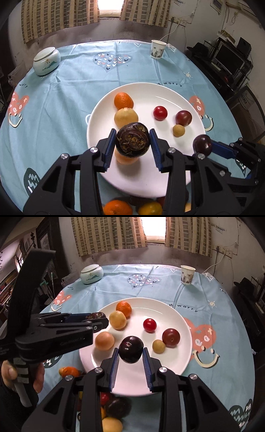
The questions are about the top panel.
Input: Find the depth of the white oval ceramic plate at pixel 142,180.
Output: 145 mm.
Input: Which has the lower depth value, the paper cup at pixel 158,49 or the red cherry tomato at pixel 159,112?
Output: The red cherry tomato.
Input: Before I do anything, I need to know how wide the red cherry tomato at pixel 159,112 is.
Output: 33 mm.
Input: If I'm looking through this camera, how far away is the reddish plum at pixel 183,117?
Output: 204 mm.
